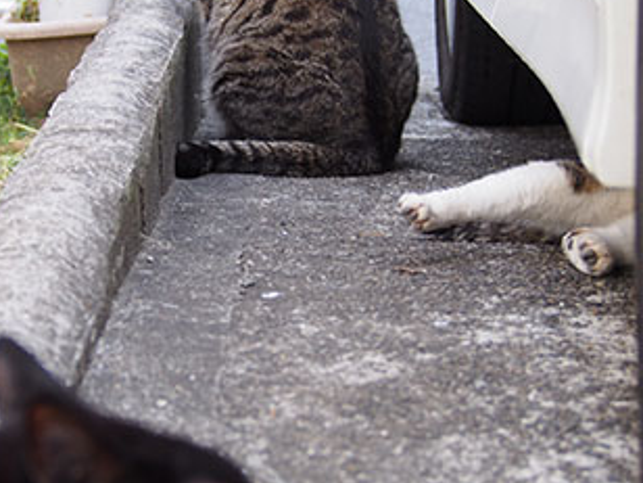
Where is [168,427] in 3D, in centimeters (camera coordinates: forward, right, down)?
(213, -24, 29)

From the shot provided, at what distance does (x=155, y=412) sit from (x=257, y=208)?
1265mm

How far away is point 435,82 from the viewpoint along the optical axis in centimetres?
543

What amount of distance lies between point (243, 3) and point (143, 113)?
118cm

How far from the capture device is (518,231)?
3206mm

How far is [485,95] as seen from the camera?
4.41 m

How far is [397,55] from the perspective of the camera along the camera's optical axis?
161 inches

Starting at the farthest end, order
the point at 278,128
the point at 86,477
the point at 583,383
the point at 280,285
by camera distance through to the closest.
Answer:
the point at 278,128 → the point at 280,285 → the point at 583,383 → the point at 86,477

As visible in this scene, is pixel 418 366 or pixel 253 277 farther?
pixel 253 277

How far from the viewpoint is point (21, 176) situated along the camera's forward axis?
2.80 metres

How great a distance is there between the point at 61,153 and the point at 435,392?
0.98 meters

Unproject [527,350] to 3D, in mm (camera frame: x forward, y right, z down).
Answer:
(2518, 367, 194)

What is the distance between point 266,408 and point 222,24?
2223mm

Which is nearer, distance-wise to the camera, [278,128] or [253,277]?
[253,277]

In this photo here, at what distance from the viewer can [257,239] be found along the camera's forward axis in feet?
10.3

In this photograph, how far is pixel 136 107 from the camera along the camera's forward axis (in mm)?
3168

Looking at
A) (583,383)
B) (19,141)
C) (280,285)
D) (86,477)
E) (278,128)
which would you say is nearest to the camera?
(86,477)

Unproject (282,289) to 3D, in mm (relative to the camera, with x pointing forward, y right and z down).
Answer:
(2810, -79, 98)

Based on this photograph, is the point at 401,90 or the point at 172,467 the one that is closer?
the point at 172,467

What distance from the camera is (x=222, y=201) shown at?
3.41 m

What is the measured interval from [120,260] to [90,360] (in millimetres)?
404

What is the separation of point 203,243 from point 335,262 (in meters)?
0.30

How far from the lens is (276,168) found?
3790 mm
